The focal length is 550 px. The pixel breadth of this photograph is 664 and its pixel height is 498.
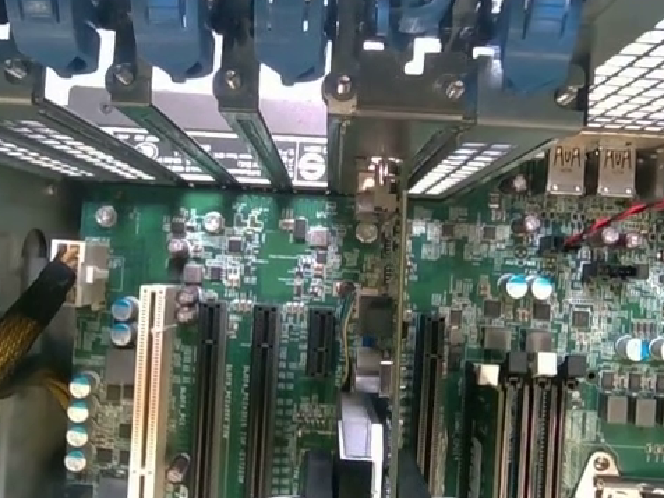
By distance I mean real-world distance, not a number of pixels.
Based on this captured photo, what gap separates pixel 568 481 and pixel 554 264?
8.3 cm

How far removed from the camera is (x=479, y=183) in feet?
0.557

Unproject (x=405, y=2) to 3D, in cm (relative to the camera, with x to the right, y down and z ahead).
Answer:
(1.2, -4.2, 9.4)

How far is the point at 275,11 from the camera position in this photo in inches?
3.44

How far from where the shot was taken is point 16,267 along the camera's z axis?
0.598ft

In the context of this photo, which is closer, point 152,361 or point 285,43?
point 285,43

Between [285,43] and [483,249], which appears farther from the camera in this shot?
[483,249]

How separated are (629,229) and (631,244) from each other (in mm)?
14

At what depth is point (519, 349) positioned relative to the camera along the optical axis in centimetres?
21.0

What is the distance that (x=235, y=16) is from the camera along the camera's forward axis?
9.8cm

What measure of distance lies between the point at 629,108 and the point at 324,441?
0.152m

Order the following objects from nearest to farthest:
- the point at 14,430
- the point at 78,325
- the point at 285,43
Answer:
1. the point at 285,43
2. the point at 14,430
3. the point at 78,325

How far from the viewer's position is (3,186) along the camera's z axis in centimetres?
17.2

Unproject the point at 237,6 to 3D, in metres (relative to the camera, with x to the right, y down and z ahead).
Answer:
(-0.017, -0.043, 0.097)

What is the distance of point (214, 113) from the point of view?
0.389ft

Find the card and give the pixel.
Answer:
(396, 360)

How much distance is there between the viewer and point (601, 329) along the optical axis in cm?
21.0

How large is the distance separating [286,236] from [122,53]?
0.381 feet
